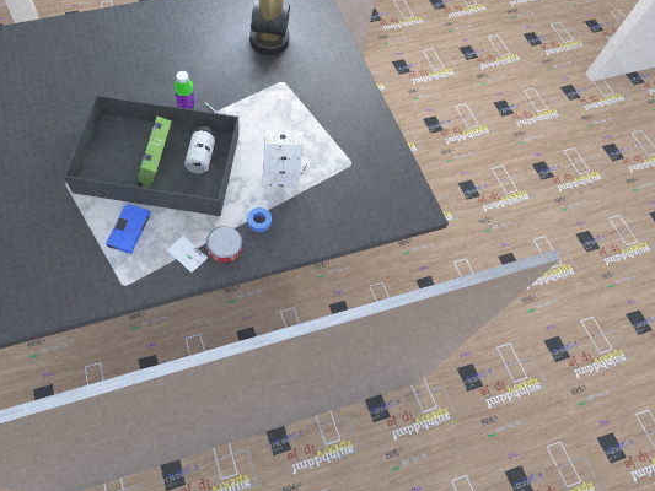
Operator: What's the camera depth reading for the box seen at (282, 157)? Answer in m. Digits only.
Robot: 1.36
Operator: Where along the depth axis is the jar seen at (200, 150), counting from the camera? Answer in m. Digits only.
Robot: 1.41
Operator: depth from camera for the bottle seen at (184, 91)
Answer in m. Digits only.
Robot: 1.46
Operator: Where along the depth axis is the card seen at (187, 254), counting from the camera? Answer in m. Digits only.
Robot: 1.35
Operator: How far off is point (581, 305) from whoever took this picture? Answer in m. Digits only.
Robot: 2.22
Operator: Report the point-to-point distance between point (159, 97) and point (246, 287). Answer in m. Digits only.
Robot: 0.79
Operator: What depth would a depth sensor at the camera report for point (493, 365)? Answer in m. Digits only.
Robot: 2.07
